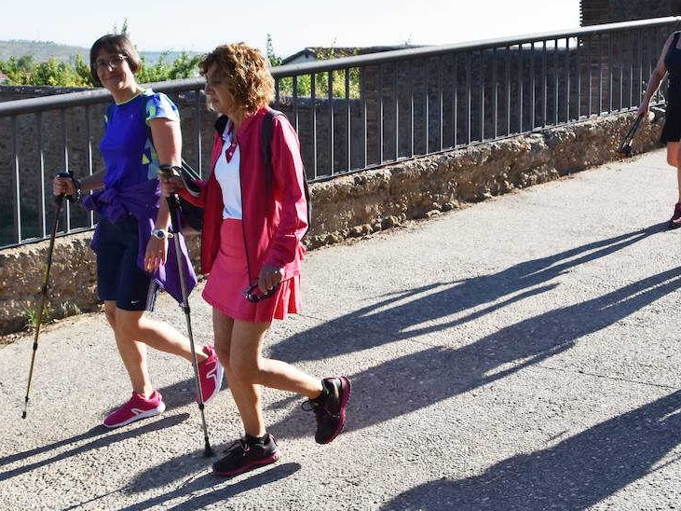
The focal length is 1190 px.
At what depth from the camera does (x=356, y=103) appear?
938 cm

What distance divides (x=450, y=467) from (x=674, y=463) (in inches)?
35.5

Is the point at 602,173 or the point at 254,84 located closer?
the point at 254,84

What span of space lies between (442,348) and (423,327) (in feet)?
1.24

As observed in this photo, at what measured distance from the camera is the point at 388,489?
15.3 feet

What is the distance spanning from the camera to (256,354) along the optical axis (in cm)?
468

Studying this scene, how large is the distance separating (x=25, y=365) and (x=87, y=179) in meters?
1.36

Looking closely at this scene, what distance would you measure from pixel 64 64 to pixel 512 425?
32628mm

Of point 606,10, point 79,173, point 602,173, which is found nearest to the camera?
point 602,173

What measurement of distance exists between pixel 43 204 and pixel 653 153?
722cm

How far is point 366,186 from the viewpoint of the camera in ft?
29.1

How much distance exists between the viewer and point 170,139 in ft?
16.4

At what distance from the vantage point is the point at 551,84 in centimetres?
1087

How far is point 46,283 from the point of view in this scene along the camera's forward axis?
547 cm

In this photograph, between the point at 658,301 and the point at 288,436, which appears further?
the point at 658,301

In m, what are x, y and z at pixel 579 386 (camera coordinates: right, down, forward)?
(1.15, 0.63, 5.69)

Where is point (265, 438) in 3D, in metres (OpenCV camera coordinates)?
(-0.30, 0.74, 4.89)

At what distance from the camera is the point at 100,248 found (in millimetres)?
5310

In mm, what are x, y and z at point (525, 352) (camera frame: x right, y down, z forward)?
(973, 510, 6213)

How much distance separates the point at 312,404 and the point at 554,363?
158 cm

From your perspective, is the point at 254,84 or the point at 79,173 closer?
the point at 254,84

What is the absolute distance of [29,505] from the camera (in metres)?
4.66

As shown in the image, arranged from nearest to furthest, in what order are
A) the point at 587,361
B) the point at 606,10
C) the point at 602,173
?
the point at 587,361
the point at 602,173
the point at 606,10
